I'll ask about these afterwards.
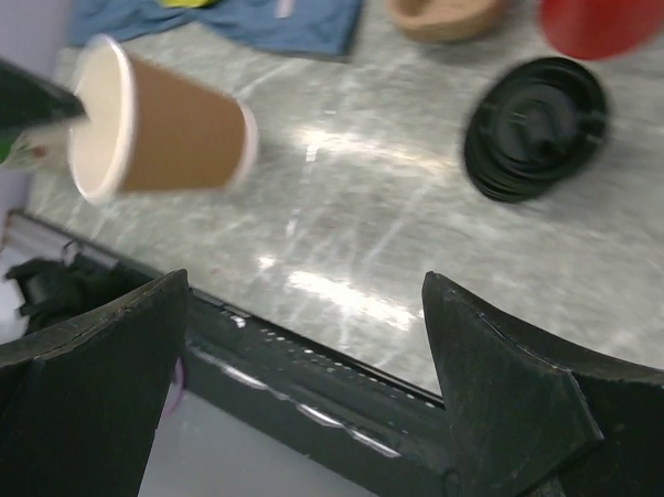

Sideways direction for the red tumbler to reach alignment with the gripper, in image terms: left.
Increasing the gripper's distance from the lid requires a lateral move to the left.
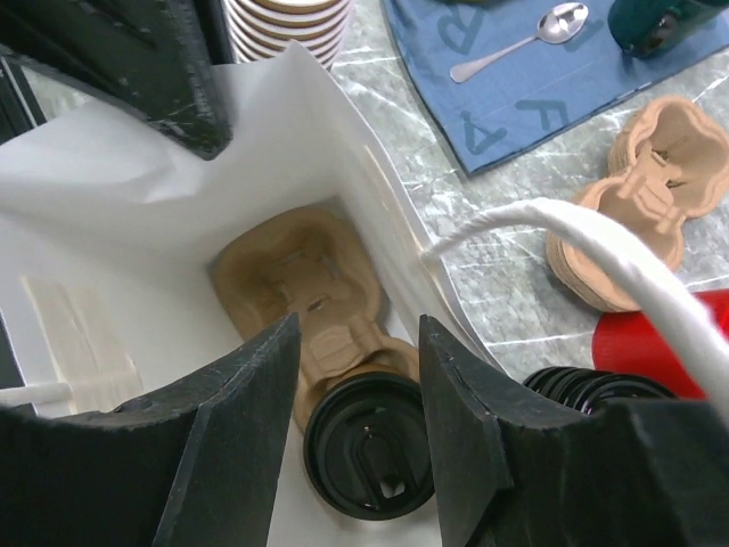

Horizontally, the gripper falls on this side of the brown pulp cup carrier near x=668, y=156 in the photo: left
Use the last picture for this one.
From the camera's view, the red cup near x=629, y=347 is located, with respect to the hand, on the right.
